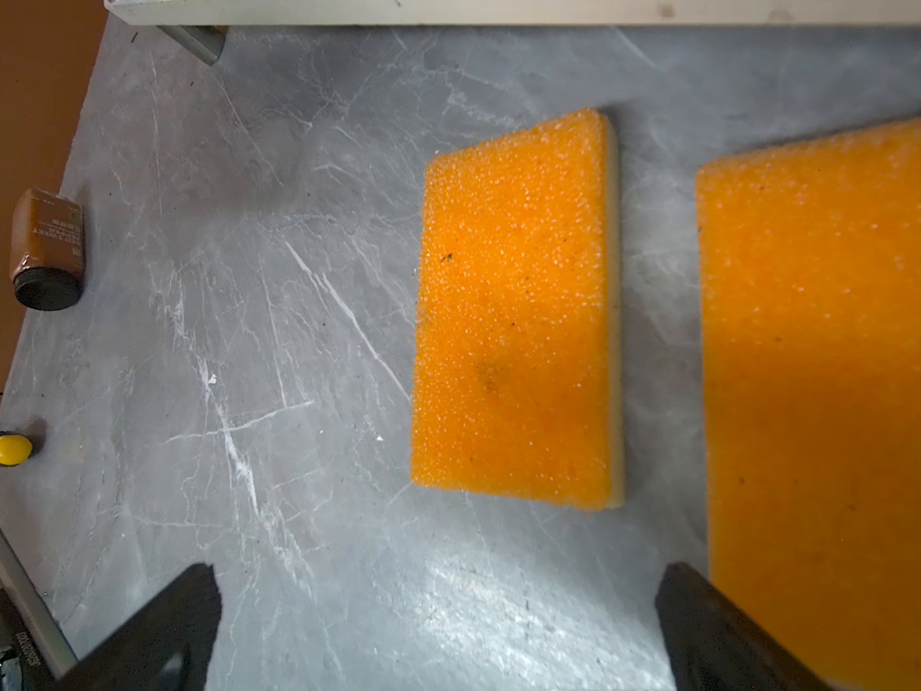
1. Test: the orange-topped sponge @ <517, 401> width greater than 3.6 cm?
Yes
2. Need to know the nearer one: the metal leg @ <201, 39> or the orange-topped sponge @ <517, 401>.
The orange-topped sponge
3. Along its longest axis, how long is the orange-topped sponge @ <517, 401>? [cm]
~11.3 cm
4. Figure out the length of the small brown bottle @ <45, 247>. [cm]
~10.9 cm
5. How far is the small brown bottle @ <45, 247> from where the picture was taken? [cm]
~39.0 cm
